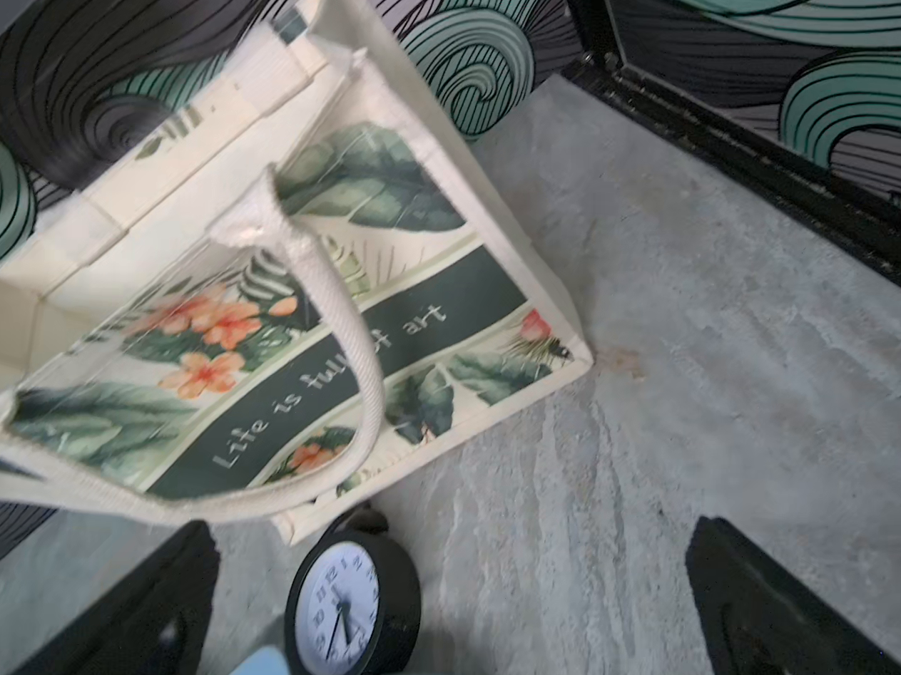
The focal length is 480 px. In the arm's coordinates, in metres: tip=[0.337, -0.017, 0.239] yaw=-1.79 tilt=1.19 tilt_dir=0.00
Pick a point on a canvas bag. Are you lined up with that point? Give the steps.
Canvas bag: pixel (222, 333)
Going straight down, the gripper lands at: (660, 635)
Error right in the image ≈ -0.147 m
Error up in the image ≈ 0.108 m
Image right, in the arm's axes = (cos(yaw), sin(yaw)) = (cos(-1.79), sin(-1.79)) = (-0.217, -0.976)
Image up, in the arm's axes = (-sin(yaw), cos(yaw)) = (0.976, -0.217)
Move = error right · image right + error up · image up = -0.147 · (-0.217, -0.976) + 0.108 · (0.976, -0.217) = (0.137, 0.120) m
Target = tip + move = (0.337, -0.017) + (0.137, 0.120) = (0.474, 0.103) m
Length of the move = √(0.137² + 0.120²) = 0.182 m
Lined up (within 0.02 m)? 0.182 ≥ 0.02, so no
